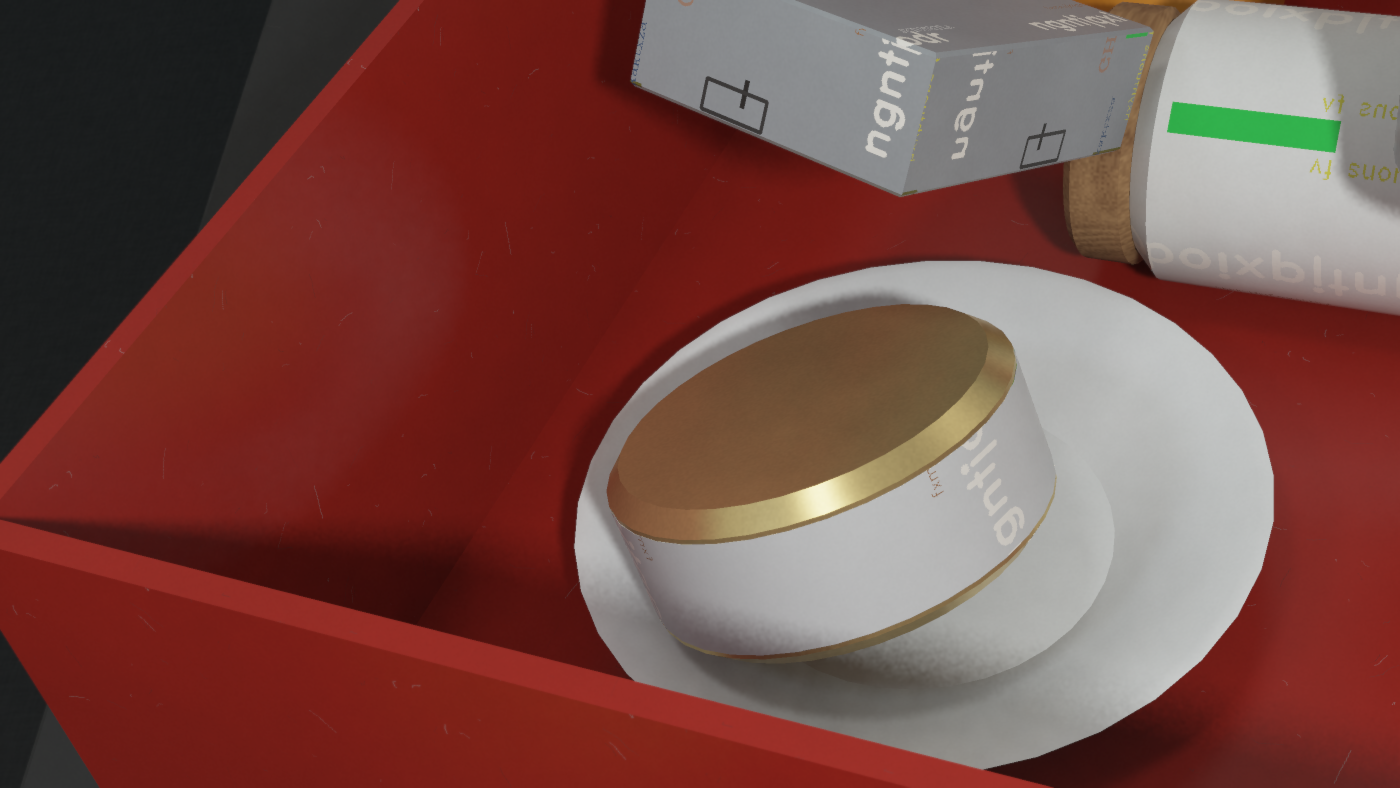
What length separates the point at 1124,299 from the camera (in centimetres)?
46.6

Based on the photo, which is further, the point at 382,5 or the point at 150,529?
the point at 382,5

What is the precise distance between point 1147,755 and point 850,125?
0.133 metres

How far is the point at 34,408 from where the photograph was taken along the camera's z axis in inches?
65.87

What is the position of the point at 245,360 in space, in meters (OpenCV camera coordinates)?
(-0.083, -0.006, 0.386)

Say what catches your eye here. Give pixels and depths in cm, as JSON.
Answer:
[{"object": "can", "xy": [834, 484], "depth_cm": 37.7}, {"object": "jar", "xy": [1254, 156], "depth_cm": 44.3}]

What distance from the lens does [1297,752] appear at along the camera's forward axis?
0.397 meters

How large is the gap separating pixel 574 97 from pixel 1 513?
190 mm

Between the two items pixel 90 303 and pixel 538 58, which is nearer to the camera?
pixel 538 58

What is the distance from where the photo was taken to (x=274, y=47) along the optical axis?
0.642m

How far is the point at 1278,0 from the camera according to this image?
51.7cm

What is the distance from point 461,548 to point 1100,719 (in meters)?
0.154

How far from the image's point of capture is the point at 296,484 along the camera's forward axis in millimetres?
408

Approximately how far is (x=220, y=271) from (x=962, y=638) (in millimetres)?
163

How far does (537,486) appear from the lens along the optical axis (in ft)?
1.583

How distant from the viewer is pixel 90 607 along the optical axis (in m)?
0.327

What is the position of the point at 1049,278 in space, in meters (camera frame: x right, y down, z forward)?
(0.079, -0.026, 0.475)

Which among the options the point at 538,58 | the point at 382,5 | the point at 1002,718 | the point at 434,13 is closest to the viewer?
the point at 1002,718
